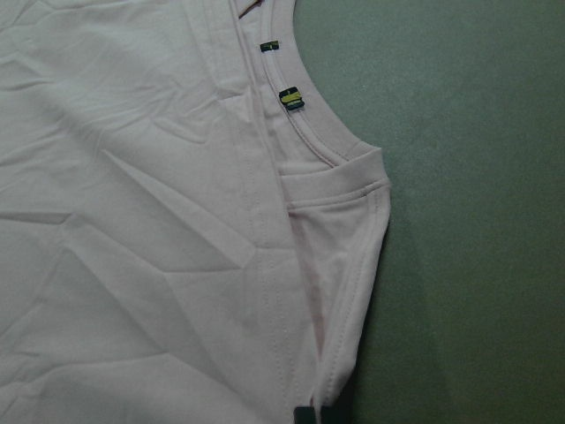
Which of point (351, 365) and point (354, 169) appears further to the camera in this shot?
point (354, 169)

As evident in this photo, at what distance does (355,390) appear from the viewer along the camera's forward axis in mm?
177

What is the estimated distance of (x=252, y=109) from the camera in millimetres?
255

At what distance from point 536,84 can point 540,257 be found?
0.101 m

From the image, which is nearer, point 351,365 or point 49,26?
point 351,365

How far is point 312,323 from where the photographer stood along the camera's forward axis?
0.625ft

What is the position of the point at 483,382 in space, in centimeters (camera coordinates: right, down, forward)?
(8.3, 7.1, 17.0)

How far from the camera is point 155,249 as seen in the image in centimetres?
22.6

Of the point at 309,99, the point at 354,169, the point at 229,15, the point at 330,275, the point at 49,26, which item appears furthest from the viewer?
the point at 49,26

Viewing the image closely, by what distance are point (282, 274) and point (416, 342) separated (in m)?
0.069

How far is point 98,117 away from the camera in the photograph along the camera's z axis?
0.914ft

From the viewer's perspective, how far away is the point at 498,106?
0.732 ft

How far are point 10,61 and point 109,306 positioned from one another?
0.237 m

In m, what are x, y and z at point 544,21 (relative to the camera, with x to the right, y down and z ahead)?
(0.155, -0.112, 0.241)

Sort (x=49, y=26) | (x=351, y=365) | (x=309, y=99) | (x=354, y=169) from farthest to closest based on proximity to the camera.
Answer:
(x=49, y=26) > (x=309, y=99) > (x=354, y=169) > (x=351, y=365)

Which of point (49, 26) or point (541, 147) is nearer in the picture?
point (541, 147)

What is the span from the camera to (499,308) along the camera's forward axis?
7.11 inches

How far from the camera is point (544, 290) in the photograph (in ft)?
0.591

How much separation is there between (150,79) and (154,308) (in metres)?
0.161

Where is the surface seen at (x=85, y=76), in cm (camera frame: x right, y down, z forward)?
(-14.5, -9.8, 29.9)

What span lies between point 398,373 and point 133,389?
125 mm

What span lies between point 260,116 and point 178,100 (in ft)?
0.198

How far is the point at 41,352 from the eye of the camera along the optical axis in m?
0.214
